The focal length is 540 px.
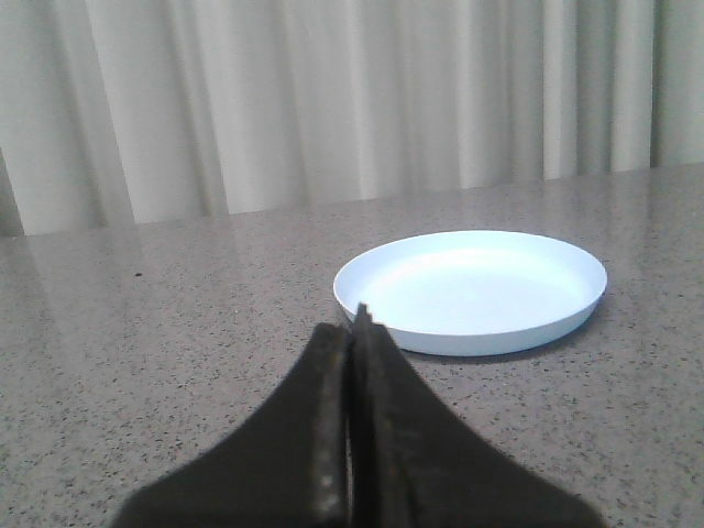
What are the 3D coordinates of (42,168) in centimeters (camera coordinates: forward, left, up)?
(71.5, 40.8, 9.3)

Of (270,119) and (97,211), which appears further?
(97,211)

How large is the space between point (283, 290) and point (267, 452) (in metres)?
0.379

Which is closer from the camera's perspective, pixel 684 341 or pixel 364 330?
pixel 364 330

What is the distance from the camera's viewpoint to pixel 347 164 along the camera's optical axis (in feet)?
2.330

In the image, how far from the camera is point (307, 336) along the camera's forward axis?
1.193ft

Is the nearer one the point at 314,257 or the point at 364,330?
the point at 364,330

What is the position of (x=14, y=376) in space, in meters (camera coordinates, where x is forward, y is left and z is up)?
(0.360, 0.224, -0.091)

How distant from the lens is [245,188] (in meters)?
0.711

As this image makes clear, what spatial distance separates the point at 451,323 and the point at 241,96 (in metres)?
0.443

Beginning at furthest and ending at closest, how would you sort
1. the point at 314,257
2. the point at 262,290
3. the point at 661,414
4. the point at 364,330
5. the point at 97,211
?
the point at 97,211, the point at 314,257, the point at 262,290, the point at 661,414, the point at 364,330

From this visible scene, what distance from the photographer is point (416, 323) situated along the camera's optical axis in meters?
0.362

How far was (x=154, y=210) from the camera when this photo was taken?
72.8 cm

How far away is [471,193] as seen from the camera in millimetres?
686

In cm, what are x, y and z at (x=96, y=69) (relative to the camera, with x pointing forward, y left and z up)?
(67.8, 32.0, 21.2)

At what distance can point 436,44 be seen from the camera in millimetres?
666

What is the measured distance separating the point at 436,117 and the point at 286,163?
0.204 meters

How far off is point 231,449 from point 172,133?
0.693 metres

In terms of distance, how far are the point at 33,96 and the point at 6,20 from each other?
0.301 feet

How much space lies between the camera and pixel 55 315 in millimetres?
457

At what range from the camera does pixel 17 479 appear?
0.852ft

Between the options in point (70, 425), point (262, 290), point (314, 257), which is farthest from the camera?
point (314, 257)

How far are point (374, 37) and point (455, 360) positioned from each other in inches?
18.43
